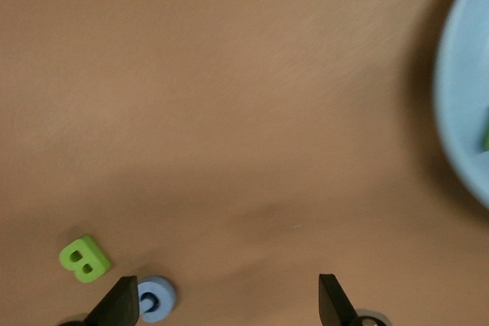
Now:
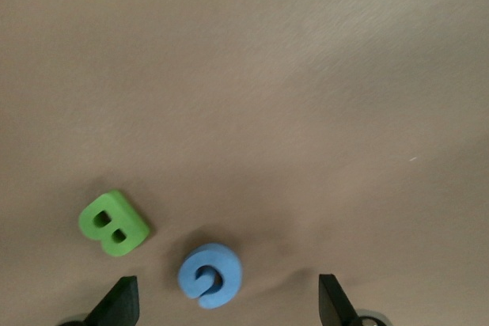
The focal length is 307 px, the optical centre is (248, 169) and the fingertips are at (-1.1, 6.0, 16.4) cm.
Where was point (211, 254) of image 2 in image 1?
[152, 284]
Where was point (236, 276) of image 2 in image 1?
[169, 300]
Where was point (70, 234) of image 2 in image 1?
[53, 265]
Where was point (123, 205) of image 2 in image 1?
[91, 247]
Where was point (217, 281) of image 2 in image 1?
[155, 303]
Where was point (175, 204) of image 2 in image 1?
[129, 247]
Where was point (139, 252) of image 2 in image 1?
[102, 280]
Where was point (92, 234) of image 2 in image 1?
[69, 266]
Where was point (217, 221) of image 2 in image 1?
[157, 261]
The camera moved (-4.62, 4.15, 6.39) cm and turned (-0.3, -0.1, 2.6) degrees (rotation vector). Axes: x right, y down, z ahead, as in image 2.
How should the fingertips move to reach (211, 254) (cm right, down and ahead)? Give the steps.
In image 1: (152, 284)
Lens distortion: small
With the camera's turn undone = (152, 284) rotated by (0.3, 0.1, -2.6) degrees = (158, 286)
Parallax in x = 158 − 211 = -53 px
Pixels from centre = 158 − 248 = -90 px
Depth = (focal length × move right − pixels from centre × move ahead) ÷ parallax = (307 × (-4.62) − (-90) × 6.39) ÷ (-53) = (-1418.34 − (-575.1)) ÷ (-53) = -843.24 ÷ (-53) = 15.9 cm
Right of the camera = (x − centre x) × depth ÷ focal length = (211 − 248) × 15.9 ÷ 307 = -1.9 cm
Down from the camera = (y − centre y) × depth ÷ focal length = (254 − 169) × 15.9 ÷ 307 = 4.4 cm
Offset = (right, down, depth) − fingertips = (-1.9, 4.4, 15.9) − (-1.1, 6.0, 16.4) = (-0.8, -1.6, -0.5) cm
If I closed now, would that point be between the fingertips? maybe
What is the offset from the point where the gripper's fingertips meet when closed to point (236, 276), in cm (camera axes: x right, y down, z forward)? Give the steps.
In image 1: (169, 300)
Lens distortion: small
With the camera's turn undone = (169, 300) rotated by (0.3, 0.1, -2.6) degrees = (176, 301)
Parallax in x = 176 − 236 = -60 px
Pixels from centre = 176 − 248 = -72 px
Depth = (focal length × move right − pixels from centre × move ahead) ÷ parallax = (307 × (-4.62) − (-72) × 6.39) ÷ (-60) = (-1418.34 − (-460.08)) ÷ (-60) = -958.26 ÷ (-60) = 16.0 cm
Right of the camera = (x − centre x) × depth ÷ focal length = (236 − 248) × 16.0 ÷ 307 = -0.6 cm
Down from the camera = (y − centre y) × depth ÷ focal length = (276 − 169) × 16.0 ÷ 307 = 5.6 cm
Offset = (right, down, depth) − fingertips = (-0.6, 5.6, 16.0) − (-1.1, 6.0, 16.4) = (0.5, -0.4, -0.4) cm
If I closed now, would that point be between the fingertips? yes
